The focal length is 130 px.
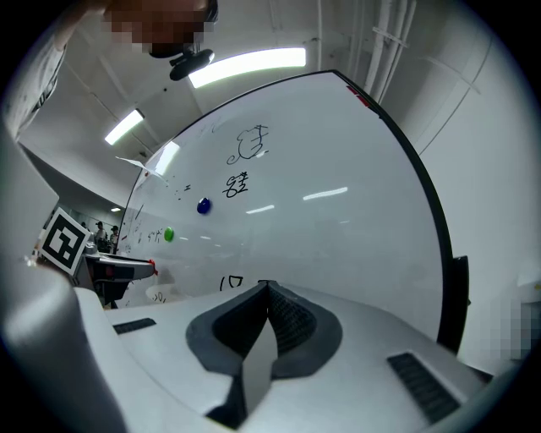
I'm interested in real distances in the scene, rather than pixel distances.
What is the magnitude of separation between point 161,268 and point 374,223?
14.84 inches

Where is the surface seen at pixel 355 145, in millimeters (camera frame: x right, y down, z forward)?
(124, -105, 152)

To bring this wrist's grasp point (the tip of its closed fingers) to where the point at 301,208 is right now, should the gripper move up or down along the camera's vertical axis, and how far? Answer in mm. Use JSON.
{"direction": "up", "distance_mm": 63}

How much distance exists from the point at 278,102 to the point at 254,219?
0.307 meters

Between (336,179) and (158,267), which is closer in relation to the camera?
(336,179)

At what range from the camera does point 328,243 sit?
129 mm

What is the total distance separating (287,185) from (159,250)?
12.41 inches

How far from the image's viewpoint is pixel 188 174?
0.925ft

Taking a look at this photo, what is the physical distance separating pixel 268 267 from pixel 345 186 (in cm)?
13.4

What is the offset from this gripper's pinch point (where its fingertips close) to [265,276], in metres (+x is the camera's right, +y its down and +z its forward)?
(0.000, 0.017, 0.034)

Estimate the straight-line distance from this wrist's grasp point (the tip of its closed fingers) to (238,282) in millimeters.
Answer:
62

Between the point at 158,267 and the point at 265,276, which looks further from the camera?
the point at 158,267

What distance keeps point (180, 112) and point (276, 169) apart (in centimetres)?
293.0

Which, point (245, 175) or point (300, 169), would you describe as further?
point (245, 175)

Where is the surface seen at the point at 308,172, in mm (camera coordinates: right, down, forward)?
(51, -61, 165)

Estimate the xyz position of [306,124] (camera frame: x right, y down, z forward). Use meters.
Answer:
(0.065, -0.167, 0.198)

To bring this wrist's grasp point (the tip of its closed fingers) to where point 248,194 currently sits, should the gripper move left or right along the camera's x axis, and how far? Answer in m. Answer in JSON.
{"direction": "left", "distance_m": 0.026}

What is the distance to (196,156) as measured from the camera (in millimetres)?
299

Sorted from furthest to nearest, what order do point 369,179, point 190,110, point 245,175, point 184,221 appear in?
point 190,110
point 184,221
point 245,175
point 369,179

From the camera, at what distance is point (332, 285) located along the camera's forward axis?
11.3 cm

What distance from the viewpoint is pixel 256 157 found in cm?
20.9

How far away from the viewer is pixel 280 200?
166 mm

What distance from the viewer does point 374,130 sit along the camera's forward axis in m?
0.147

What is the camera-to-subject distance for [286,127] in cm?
21.2

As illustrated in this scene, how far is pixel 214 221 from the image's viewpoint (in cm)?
19.6

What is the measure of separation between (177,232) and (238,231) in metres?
0.157

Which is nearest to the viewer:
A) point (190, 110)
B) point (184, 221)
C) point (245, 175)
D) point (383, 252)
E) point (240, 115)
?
point (383, 252)
